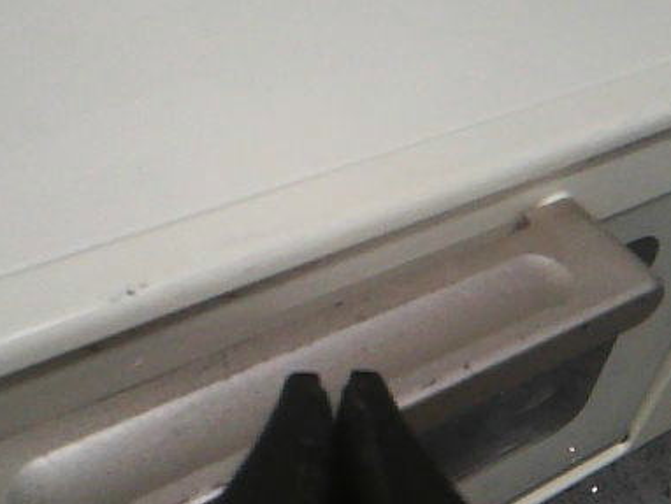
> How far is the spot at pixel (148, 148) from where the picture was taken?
It's 14.8 cm away.
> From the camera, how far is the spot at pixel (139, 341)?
It's 13.2 cm away.
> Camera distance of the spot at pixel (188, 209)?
Depth: 13.9 cm.
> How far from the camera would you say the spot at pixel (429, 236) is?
Looks like 15.5 cm.
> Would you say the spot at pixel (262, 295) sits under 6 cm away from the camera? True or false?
false
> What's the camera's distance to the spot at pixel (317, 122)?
Roughly 15.7 cm from the viewpoint.
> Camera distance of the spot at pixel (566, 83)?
Around 17.2 cm.
